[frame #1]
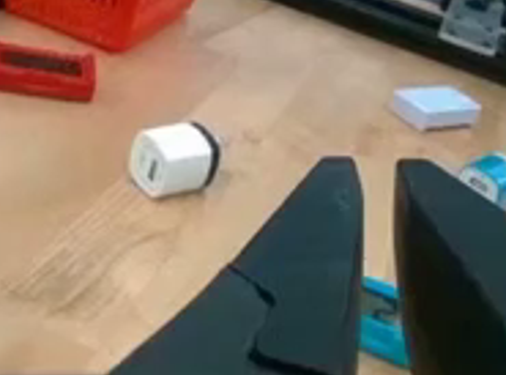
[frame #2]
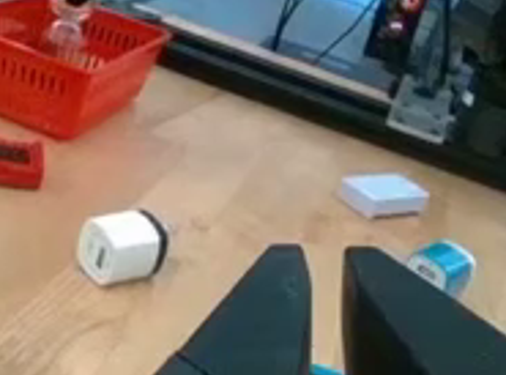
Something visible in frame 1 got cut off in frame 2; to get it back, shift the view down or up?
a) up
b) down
b) down
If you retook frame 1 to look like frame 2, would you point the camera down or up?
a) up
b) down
a) up
